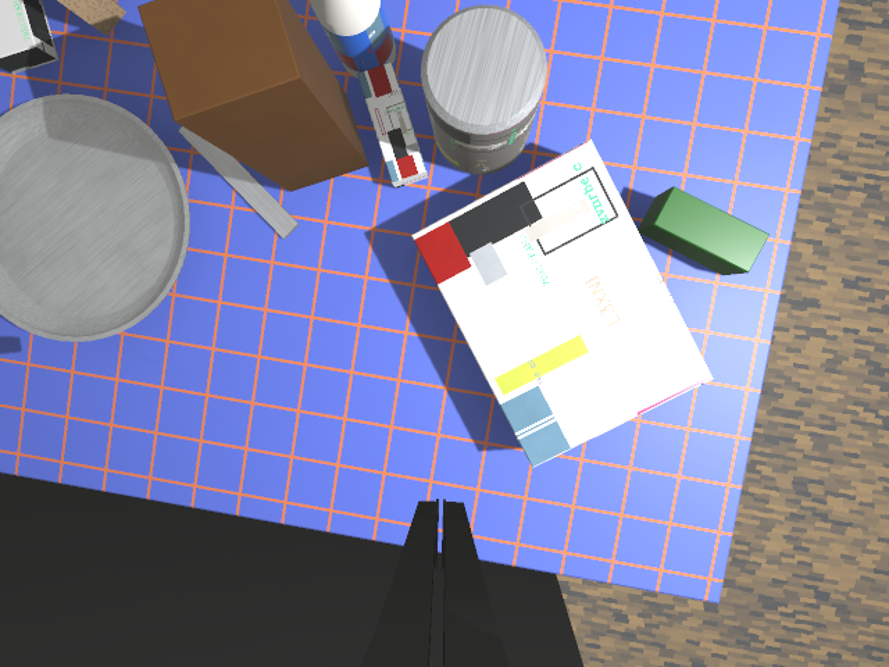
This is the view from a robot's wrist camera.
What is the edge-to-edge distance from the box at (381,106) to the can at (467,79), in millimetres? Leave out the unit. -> 14
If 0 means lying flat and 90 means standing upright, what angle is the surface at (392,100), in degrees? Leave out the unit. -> 0
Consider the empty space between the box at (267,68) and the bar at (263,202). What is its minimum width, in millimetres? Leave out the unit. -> 13
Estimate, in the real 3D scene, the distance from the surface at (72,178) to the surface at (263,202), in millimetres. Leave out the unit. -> 158
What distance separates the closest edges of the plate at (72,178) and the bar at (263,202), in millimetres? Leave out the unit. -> 16
